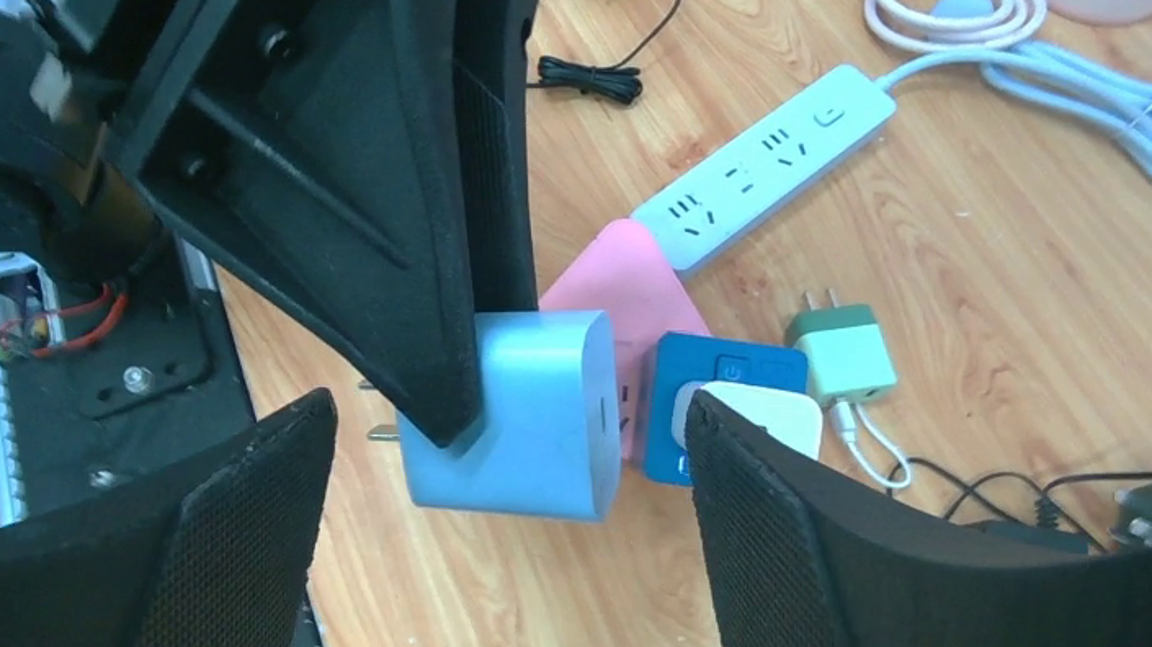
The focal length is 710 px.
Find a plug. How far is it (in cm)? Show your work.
Position in the image: (835, 334)
Edges: (820, 308), (862, 400)
Span in the image = sqrt((862 - 820)^2 + (400 - 308)^2) = 101 px
Physical span ≈ 5.0 cm
Depth = focal length * physical span / span in the image = 710 * 5.0 / 101 = 35.1 cm
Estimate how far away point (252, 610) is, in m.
0.106
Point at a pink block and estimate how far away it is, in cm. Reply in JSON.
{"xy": [618, 278], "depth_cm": 34.5}
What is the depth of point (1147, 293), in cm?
38.5
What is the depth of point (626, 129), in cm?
43.2
